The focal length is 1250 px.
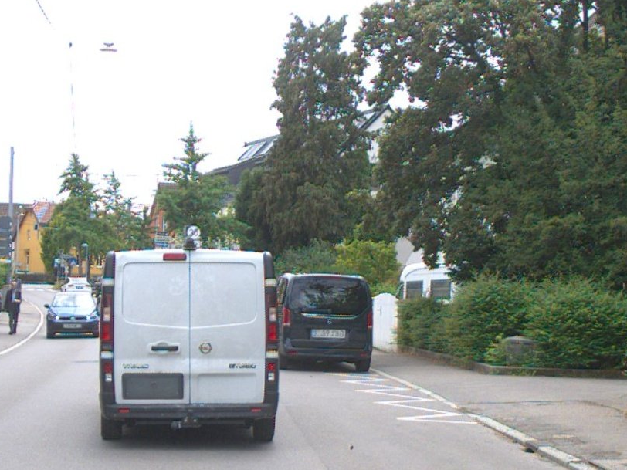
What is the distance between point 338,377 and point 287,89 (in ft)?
129

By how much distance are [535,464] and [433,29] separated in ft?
53.4

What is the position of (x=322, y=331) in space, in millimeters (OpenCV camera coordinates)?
(177, 1795, 24289)

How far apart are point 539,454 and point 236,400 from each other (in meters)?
3.39

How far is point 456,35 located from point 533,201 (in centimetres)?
483

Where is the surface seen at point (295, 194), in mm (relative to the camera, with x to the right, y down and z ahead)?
(-893, -1846, 59581)

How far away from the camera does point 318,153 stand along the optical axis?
59.8 meters

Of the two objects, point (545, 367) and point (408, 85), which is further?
point (408, 85)

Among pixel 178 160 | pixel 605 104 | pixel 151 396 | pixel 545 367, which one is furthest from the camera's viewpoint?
pixel 178 160

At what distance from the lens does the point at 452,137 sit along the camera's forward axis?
103ft

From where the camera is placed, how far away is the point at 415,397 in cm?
1878

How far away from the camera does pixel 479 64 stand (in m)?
29.5

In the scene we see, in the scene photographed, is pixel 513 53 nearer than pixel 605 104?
Yes

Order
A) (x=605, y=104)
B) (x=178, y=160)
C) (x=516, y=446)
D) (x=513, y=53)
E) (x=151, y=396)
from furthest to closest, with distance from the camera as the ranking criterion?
(x=178, y=160)
(x=605, y=104)
(x=513, y=53)
(x=516, y=446)
(x=151, y=396)

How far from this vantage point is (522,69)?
1049 inches

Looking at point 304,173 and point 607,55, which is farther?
point 304,173

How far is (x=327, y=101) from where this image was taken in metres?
61.8

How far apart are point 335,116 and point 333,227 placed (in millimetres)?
5282

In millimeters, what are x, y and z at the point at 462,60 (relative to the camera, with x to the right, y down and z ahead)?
(3465, -3852, 29387)

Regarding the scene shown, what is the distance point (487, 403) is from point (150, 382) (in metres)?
7.52

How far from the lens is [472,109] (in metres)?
27.7

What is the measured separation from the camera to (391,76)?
92.0 ft

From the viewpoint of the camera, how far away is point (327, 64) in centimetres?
5999
